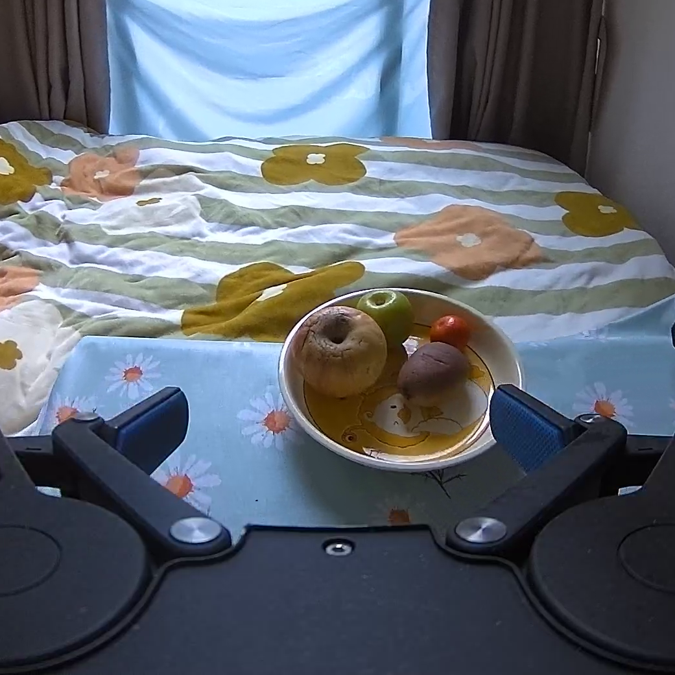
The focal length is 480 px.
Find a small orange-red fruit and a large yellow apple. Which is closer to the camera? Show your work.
Small orange-red fruit: at (450, 330), depth: about 41.5 cm
Large yellow apple: at (342, 351), depth: about 35.6 cm
Compare the depths: 35.6 < 41.5
Answer: large yellow apple
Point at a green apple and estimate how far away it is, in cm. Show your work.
Pixel: (387, 312)
Opposite edges: (373, 291), (406, 339)
Apparent size = sqrt((406 - 373)^2 + (339 - 291)^2) = 58 px
True size: about 5.1 cm
Distance from the camera = focal length * true size / apparent size = 480 * 5.1 / 58 = 42.2 cm
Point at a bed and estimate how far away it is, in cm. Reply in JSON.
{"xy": [217, 222], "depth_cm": 100.7}
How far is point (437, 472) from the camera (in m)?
0.34
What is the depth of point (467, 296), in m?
0.80
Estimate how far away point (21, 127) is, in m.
1.23
